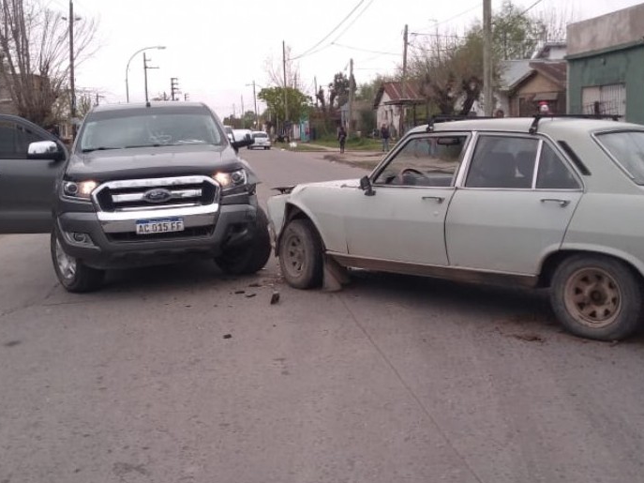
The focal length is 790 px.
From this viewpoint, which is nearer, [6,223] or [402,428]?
[402,428]

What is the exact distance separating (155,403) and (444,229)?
280cm

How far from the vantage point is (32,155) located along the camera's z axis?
876 centimetres

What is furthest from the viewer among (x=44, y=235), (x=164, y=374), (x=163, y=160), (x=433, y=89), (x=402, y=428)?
(x=433, y=89)

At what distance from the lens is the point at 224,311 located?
283 inches

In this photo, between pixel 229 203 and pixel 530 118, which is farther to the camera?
pixel 229 203

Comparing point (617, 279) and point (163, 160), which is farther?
point (163, 160)

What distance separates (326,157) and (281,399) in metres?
35.0

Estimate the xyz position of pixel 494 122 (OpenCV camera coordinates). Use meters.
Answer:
(1.43, -0.99, 6.61)

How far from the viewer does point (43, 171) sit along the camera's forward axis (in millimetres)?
9057

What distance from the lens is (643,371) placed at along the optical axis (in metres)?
5.23

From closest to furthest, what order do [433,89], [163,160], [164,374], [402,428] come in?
[402,428] → [164,374] → [163,160] → [433,89]

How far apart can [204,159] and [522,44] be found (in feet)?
210

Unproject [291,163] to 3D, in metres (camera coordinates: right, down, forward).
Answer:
(-1.35, -3.40, 34.65)

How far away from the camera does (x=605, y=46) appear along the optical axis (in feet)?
79.3

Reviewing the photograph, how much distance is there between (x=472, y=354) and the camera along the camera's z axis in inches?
224

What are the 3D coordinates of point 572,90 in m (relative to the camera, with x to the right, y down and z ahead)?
(8.32, -5.02, 26.56)

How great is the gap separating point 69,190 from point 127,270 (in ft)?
6.73

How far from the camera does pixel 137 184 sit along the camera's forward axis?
24.7 ft

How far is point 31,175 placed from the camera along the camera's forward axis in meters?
8.98

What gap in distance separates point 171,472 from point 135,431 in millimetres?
607

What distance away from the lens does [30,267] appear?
10.2 metres

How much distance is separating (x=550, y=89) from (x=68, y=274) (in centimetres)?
3419
